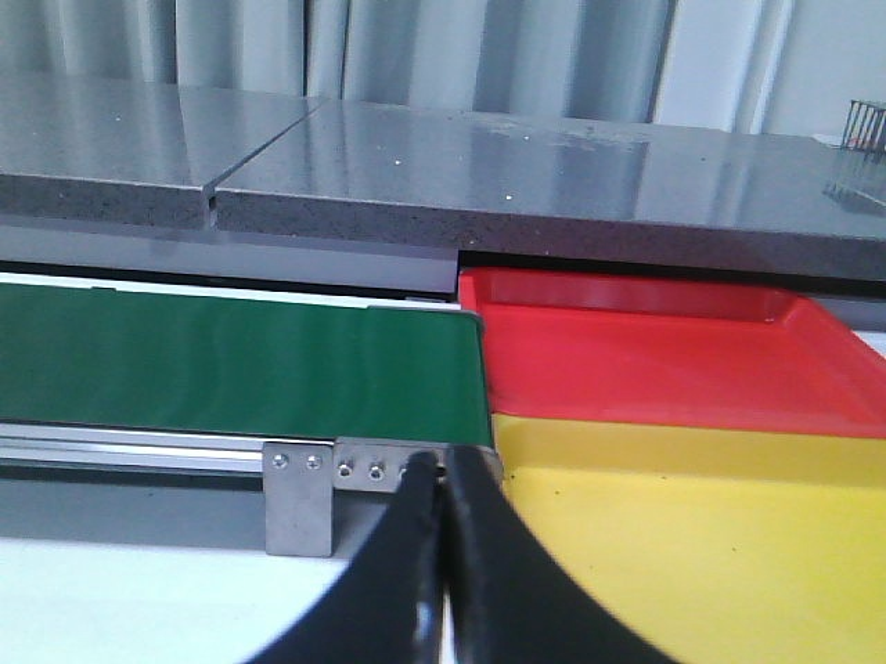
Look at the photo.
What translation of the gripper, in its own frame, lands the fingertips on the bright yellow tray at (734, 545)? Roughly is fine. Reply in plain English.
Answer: 0.16 metres right, 0.18 metres down and 0.21 metres forward, relative to the hand.
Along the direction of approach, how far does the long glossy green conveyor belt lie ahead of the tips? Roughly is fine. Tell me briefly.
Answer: About 0.24 metres along the axis.
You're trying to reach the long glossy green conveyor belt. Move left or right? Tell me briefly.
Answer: I'd say left.
